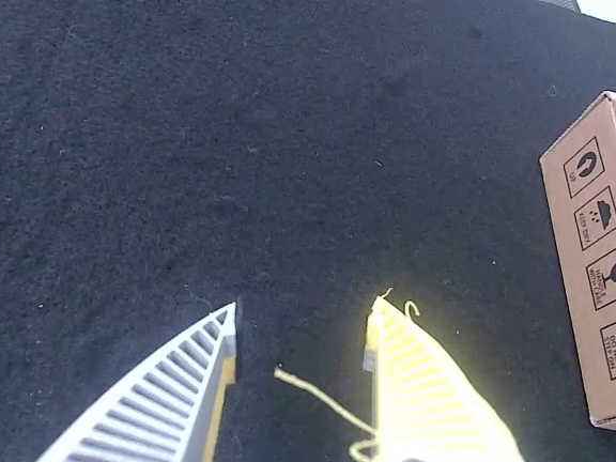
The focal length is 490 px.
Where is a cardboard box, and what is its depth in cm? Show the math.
Location: (597, 182)
Edges: (595, 101), (595, 425)
Size in the image = 425 - 101 = 324 px
Physical size ≈ 15.7 cm
Depth = focal length · physical size / size in the image = 490 · 15.7 / 324 = 23.7 cm
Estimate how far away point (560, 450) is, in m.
0.199
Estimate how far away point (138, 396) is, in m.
0.097
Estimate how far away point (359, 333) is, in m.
0.206
